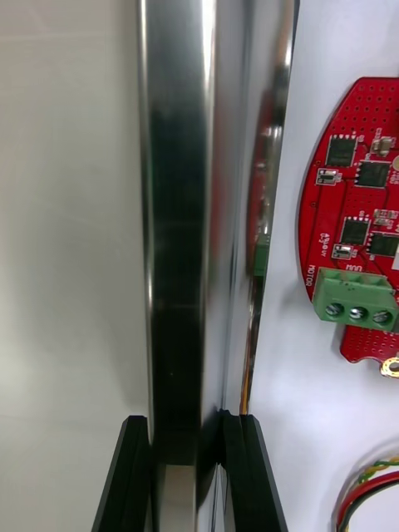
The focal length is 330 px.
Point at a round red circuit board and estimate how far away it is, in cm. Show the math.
Position in the image: (357, 216)
Opposite edges: (348, 91), (348, 360)
Apparent size = 360 − 91 = 269 px
Real size ≈ 7.0 cm
Depth = focal length × real size ÷ apparent size = 330 × 7.0 ÷ 269 = 8.6 cm
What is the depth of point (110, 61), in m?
0.07
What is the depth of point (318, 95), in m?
0.07
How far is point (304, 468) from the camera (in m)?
0.12
